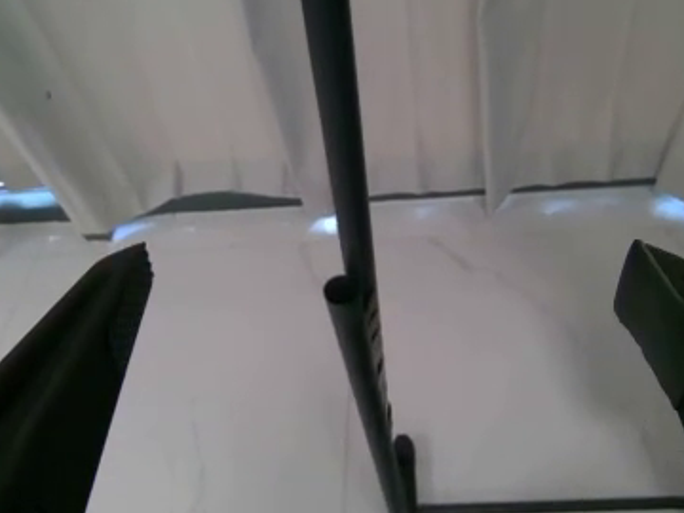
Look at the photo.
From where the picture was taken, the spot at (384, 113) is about 131cm away.
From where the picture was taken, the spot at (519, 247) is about 135cm away.
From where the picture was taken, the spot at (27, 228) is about 155cm away.
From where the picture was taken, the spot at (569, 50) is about 119cm away.
